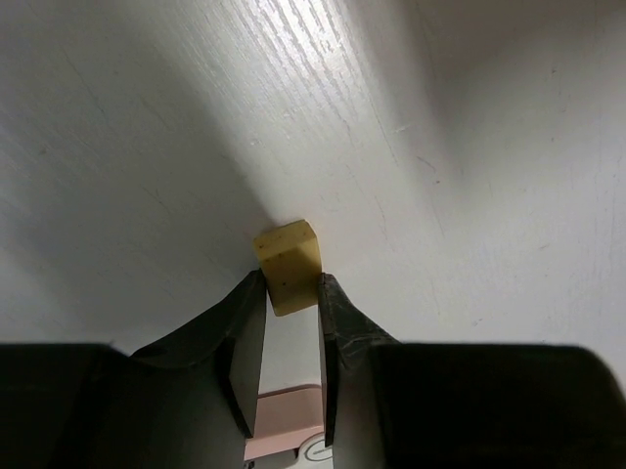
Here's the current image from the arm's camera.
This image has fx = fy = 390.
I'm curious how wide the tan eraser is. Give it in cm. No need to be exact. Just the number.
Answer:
2
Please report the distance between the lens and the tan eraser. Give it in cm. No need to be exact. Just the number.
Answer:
13
